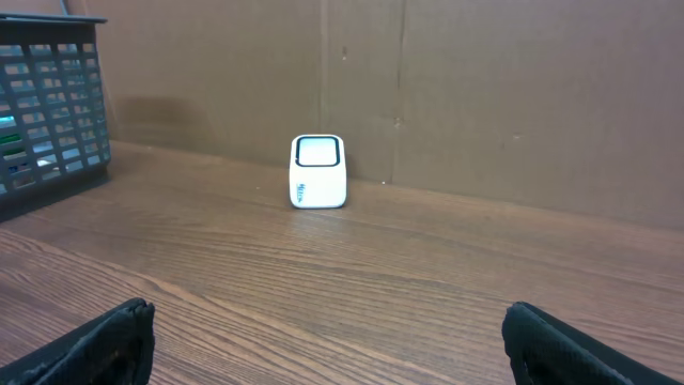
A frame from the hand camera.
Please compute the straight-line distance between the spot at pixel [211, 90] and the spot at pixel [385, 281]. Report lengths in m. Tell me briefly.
Looks like 0.582 m.
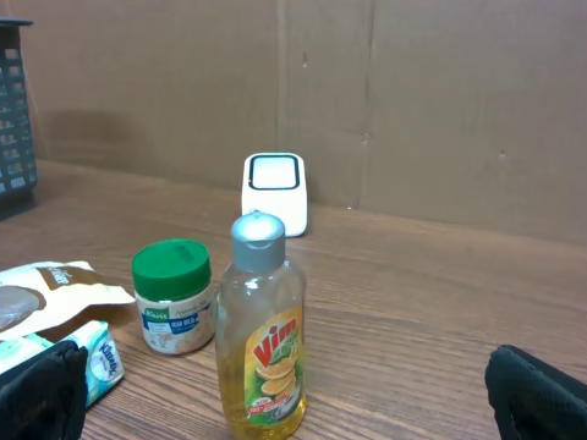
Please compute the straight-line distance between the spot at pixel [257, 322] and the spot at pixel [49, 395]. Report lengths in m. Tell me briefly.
Looks like 0.153 m.
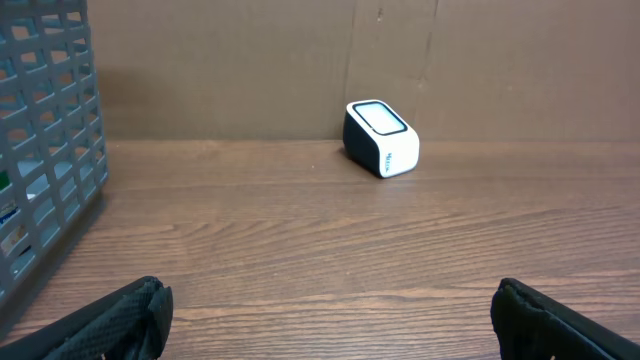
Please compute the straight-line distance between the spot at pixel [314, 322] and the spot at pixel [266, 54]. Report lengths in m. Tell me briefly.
Looks like 0.446 m.
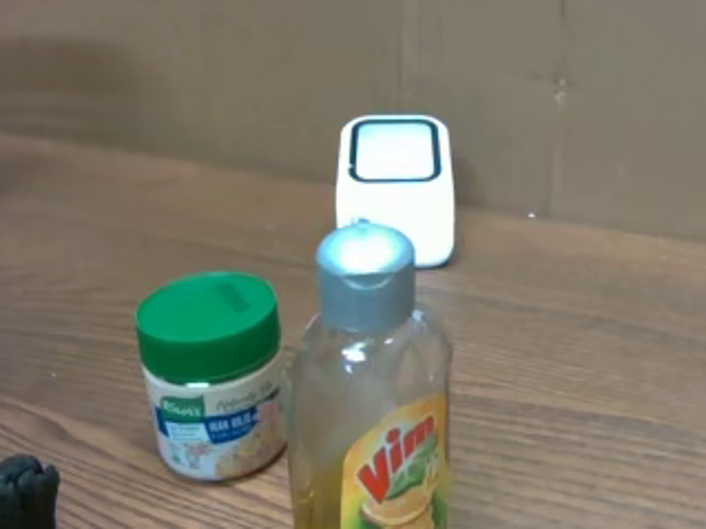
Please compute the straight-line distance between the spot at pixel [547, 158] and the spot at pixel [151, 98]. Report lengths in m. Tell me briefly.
Looks like 0.457 m.
